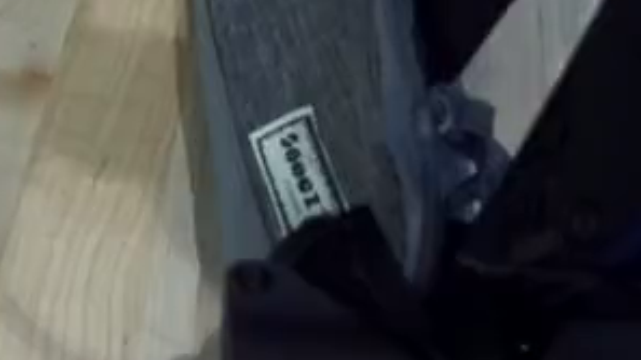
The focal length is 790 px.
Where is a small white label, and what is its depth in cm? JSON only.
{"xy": [292, 160], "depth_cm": 21.9}
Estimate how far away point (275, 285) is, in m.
0.155
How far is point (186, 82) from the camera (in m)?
0.282
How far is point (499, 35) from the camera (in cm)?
31.5
